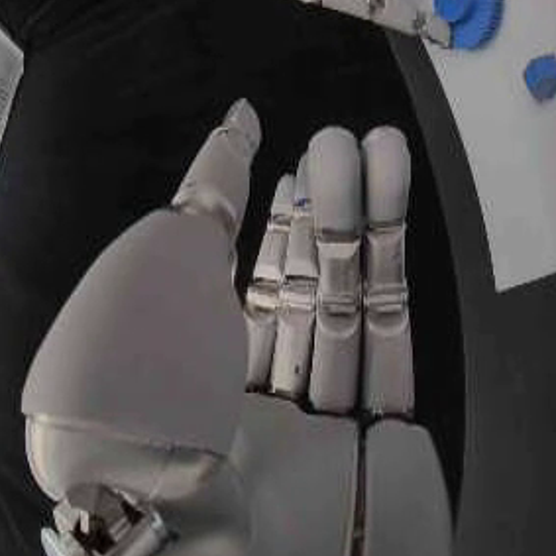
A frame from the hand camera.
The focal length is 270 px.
Which is the more faraway one, the surface at (x=315, y=61) or the surface at (x=136, y=55)?
Answer:
the surface at (x=136, y=55)
How far off is the surface at (x=136, y=55) from the surface at (x=175, y=126)?
Answer:
40.8 cm
How far does the surface at (x=297, y=107) sit from the surface at (x=334, y=54)?
Answer:
19.7 cm
Camera-to-surface at (x=334, y=54) range?
Answer:
66.4 cm
Depth to the surface at (x=175, y=126), please.
Answer:
69.7 cm
